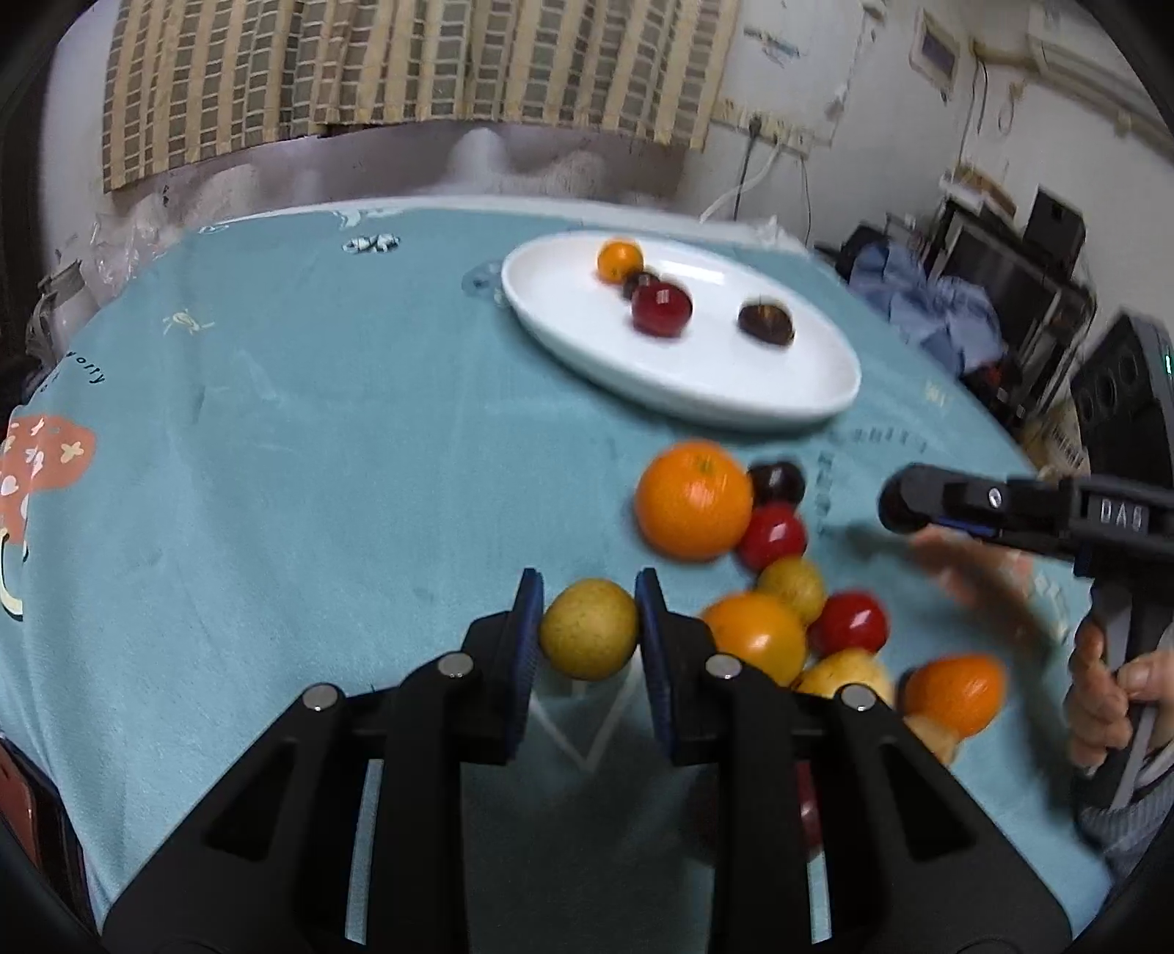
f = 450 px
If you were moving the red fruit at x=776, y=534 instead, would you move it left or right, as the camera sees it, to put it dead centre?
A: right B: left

B: left

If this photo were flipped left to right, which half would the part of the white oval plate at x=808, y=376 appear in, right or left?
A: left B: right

A: left

